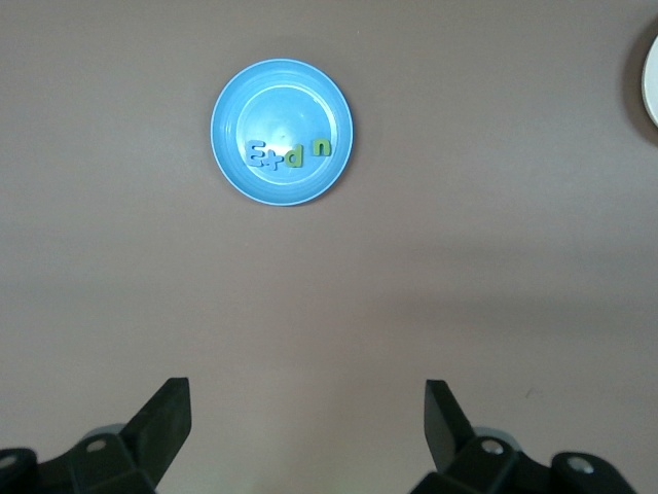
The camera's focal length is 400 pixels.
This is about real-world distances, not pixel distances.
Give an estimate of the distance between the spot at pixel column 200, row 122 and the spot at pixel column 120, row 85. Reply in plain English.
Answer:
My estimate is 5.0 inches.
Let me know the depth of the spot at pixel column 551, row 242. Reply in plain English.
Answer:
Roughly 23.2 inches from the viewpoint.
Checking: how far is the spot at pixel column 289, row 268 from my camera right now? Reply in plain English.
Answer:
Roughly 23.8 inches.
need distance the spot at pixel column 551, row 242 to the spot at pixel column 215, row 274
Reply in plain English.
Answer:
~20.0 inches
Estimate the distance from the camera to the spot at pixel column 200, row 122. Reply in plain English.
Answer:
Around 22.8 inches.
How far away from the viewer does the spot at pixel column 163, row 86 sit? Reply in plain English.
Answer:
Approximately 22.6 inches.
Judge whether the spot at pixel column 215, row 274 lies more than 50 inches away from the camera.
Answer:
no
